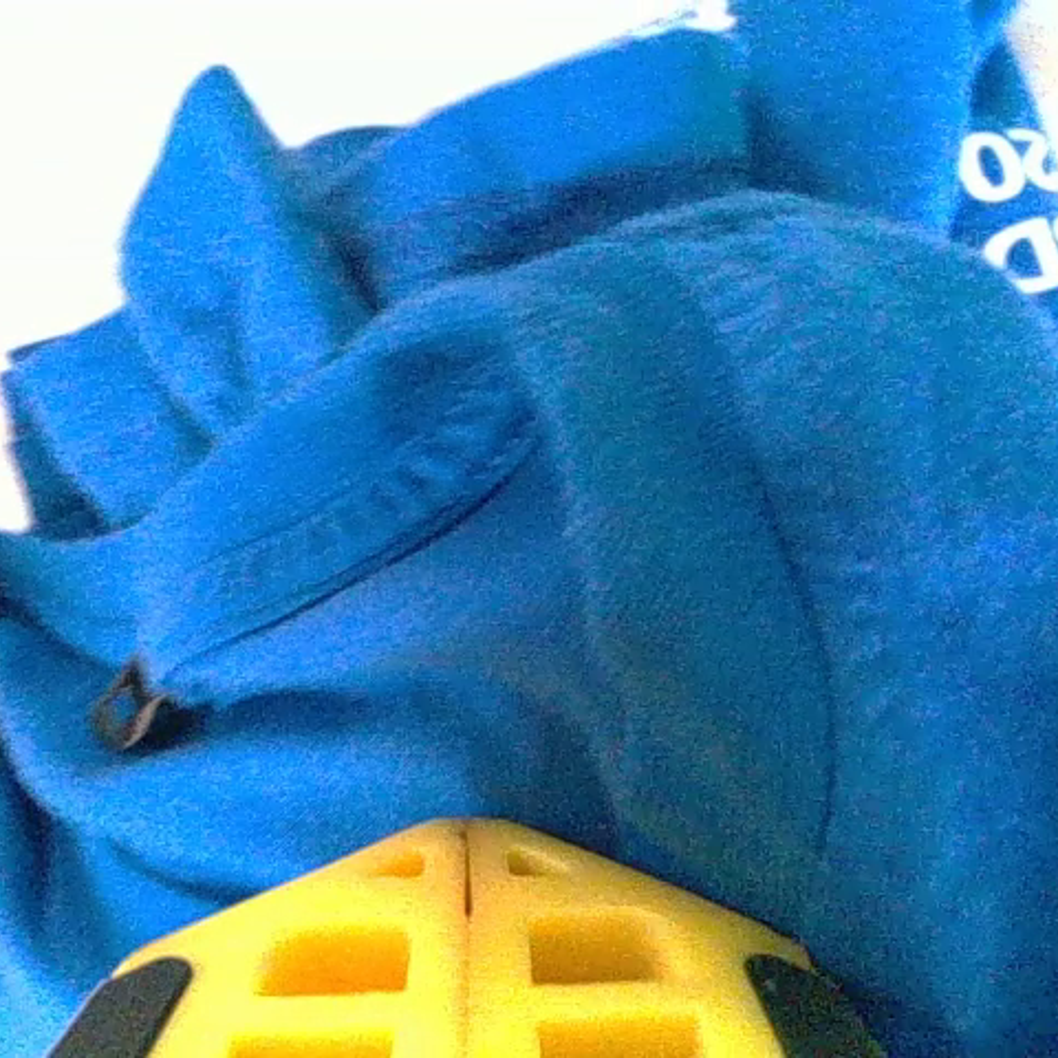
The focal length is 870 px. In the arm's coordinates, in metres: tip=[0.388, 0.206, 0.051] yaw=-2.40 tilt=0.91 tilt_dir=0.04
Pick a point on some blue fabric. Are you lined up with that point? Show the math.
Blue fabric: pixel (633, 441)
Spot straight below the gripper: (661, 806)
Error right in the image: about 0.026 m, after correcting for the viewing angle (in raw pixels, the point is left of the landing spot)
Error up in the image: about 0.041 m
Image right, in the arm's axes = (cos(yaw), sin(yaw)) = (cos(-2.40), sin(-2.40)) = (-0.737, -0.675)
Image up, in the arm's axes = (-sin(yaw), cos(yaw)) = (0.675, -0.737)
Move = error right * image right + error up * image up = 0.026 * (-0.737, -0.675) + 0.041 * (0.675, -0.737) = (0.009, -0.048) m
New position = tip + move = (0.388, 0.206) + (0.009, -0.048) = (0.397, 0.158) m
Distance to move = sqrt(0.009^2 + (-0.048)^2) = 0.049 m
Lined up (within 0.02 m)? 0.049 >= 0.02, so no
